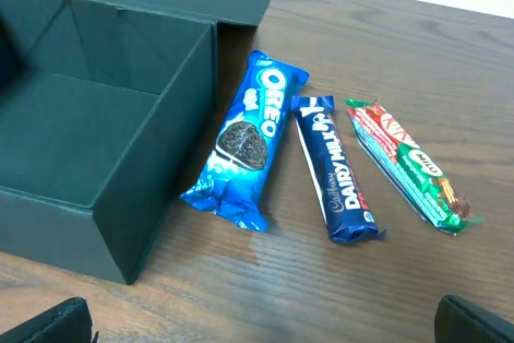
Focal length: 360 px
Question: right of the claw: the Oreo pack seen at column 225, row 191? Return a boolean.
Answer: false

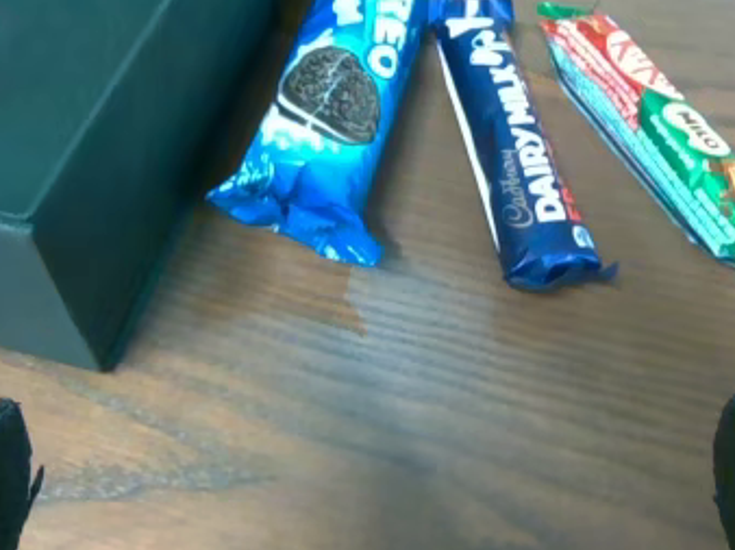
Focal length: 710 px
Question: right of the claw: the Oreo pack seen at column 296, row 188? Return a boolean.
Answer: false

